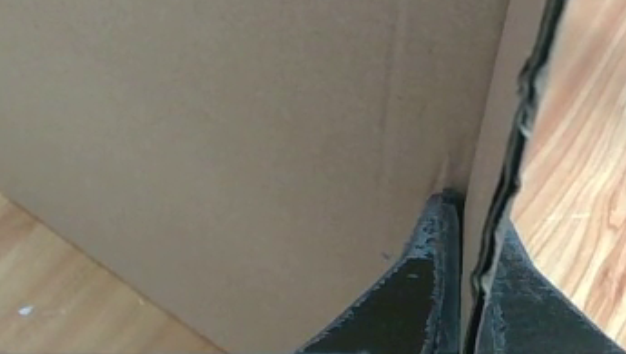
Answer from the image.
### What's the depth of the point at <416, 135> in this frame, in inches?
The depth is 5.0 inches.

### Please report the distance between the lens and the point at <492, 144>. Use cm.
Maybe 10.7 centimeters.

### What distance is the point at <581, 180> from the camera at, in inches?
The camera is 13.6 inches from the point at <581, 180>.

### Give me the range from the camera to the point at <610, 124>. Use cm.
The depth is 36.5 centimeters.

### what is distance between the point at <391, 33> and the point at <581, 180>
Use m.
Best guess: 0.258 meters.

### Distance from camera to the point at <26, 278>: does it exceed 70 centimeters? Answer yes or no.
no

